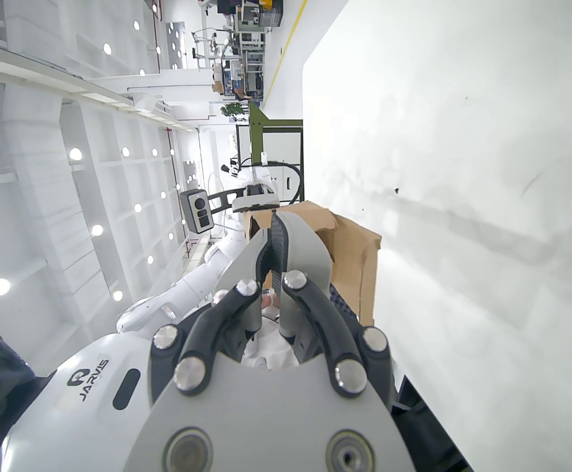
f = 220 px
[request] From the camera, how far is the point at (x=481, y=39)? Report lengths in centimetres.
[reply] 16.0 centimetres
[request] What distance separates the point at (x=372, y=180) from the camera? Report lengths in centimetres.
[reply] 35.9 centimetres
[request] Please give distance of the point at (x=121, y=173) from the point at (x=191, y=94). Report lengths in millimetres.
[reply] 2385 millimetres
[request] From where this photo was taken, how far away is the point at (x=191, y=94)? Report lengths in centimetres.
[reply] 457.2 centimetres
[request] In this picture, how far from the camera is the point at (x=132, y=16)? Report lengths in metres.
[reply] 4.517 metres
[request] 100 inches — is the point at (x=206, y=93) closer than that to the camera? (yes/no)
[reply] no
